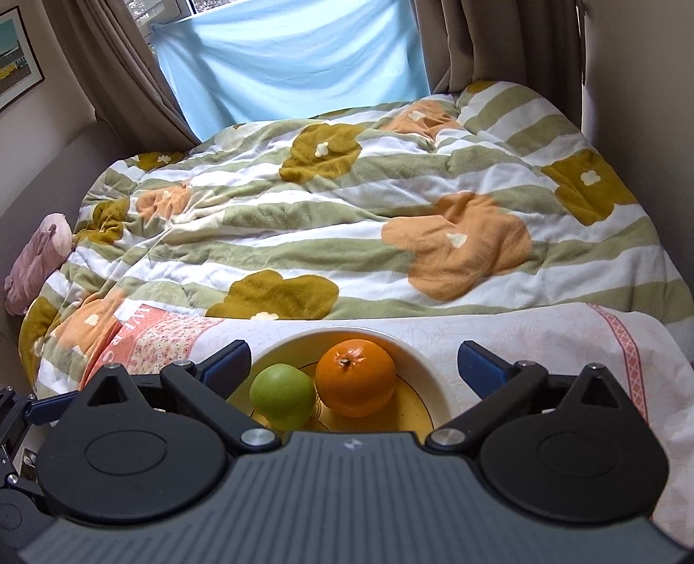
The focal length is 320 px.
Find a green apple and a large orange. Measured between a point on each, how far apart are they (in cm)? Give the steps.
Green apple: at (283, 392), depth ≈ 22.7 cm
Large orange: at (355, 375), depth ≈ 22.0 cm
Offset across the image ≈ 5.7 cm
Depth offset = 22.7 - 22.0 = 0.7 cm
Total distance = sqrt(offset across the image^2 + depth offset^2) = sqrt(5.7^2 + 0.7^2) = 5.7 cm
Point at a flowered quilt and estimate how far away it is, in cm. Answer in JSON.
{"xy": [473, 200], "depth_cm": 63.1}
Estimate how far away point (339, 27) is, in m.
1.045
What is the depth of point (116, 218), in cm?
91.6
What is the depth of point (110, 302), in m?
0.743
